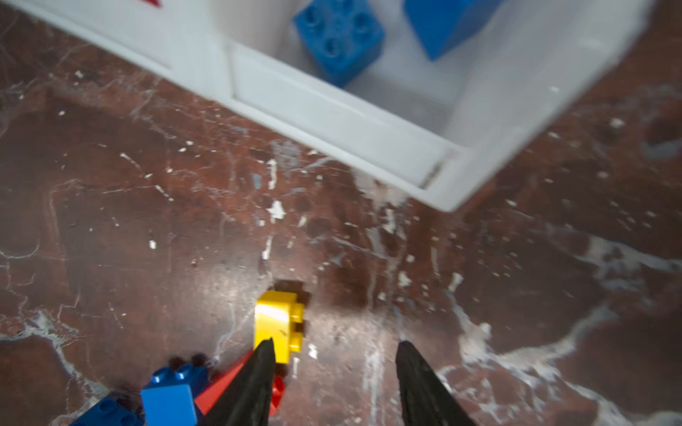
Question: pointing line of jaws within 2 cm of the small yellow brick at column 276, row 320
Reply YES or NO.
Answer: NO

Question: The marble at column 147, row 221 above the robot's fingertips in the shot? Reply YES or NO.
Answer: YES

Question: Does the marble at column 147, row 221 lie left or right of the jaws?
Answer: left

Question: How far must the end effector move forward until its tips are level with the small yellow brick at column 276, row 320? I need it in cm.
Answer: 2.9 cm

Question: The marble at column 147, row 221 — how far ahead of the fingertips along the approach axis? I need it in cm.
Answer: 6.9 cm

